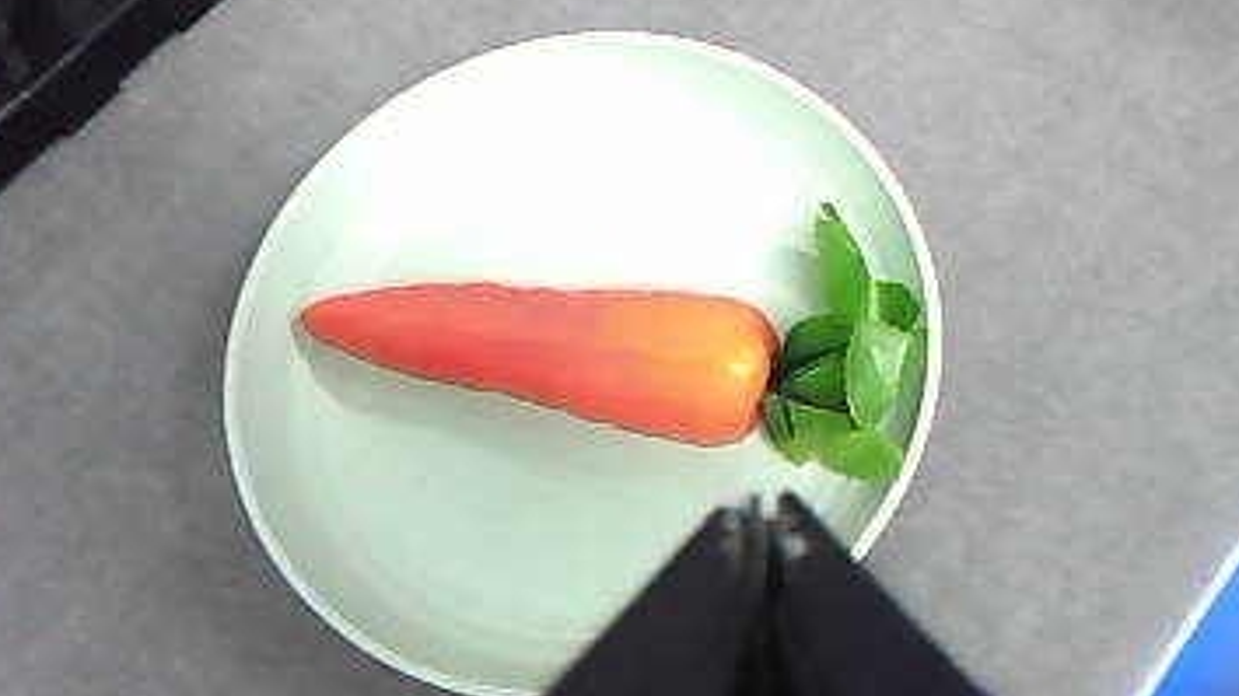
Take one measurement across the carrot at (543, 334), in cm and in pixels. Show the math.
True span ≈ 12.4 cm
Edge pixels: (353, 294), (767, 382)
Span in pixels = √((767 − 353)² + (382 − 294)²) = 423 px
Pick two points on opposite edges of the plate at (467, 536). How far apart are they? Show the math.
True span ≈ 20.1 cm
Edge pixels: (241, 492), (904, 200)
Span in pixels = √((904 − 241)² + (492 − 200)²) = 724 px
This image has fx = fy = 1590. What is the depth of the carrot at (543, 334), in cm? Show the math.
Distance from the camera = focal length × true span ÷ span in pixels = 1590 × 12.4 ÷ 423 = 46.6 cm
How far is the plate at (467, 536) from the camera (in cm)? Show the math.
Distance from the camera = focal length × true span ÷ span in pixels = 1590 × 20.1 ÷ 724 = 44.1 cm
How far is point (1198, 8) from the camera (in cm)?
49.9
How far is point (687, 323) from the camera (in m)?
0.437
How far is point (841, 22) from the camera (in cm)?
50.8
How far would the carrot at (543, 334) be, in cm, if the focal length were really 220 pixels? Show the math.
Distance from the camera = focal length × true span ÷ span in pixels = 220 × 12.4 ÷ 423 = 6.4 cm
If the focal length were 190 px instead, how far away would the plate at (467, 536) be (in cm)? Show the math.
Distance from the camera = focal length × true span ÷ span in pixels = 190 × 20.1 ÷ 724 = 5.3 cm
